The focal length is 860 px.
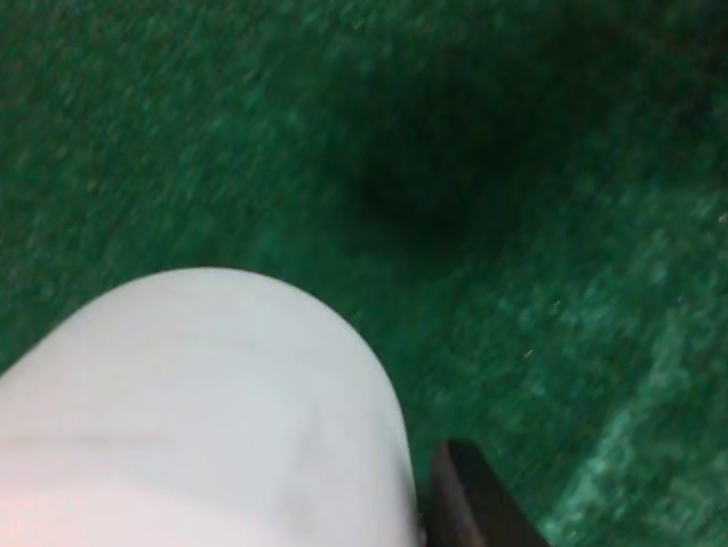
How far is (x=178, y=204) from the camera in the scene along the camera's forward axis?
254 millimetres

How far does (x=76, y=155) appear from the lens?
0.256 m

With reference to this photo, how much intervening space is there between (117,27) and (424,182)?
9.9 cm

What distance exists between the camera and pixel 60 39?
25.5cm

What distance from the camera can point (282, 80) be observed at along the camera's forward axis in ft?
0.818

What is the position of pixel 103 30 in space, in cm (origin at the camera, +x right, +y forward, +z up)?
(-7.5, 25.4, 7.0)

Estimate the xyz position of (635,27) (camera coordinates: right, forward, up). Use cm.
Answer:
(7.4, 24.0, 6.7)

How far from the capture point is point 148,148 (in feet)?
0.833

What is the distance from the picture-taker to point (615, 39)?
0.787 feet

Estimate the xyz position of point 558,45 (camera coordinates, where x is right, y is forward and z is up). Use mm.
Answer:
(54, 242, 63)

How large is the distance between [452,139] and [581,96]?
37 mm

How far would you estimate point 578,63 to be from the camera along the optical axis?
0.791 ft

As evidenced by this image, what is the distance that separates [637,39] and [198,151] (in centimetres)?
12.6

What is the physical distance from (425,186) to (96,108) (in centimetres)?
9.8

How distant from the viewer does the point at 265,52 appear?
0.250m

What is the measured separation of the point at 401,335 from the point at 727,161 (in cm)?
10.1

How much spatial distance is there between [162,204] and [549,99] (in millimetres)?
114

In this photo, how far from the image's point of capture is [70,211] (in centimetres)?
25.7
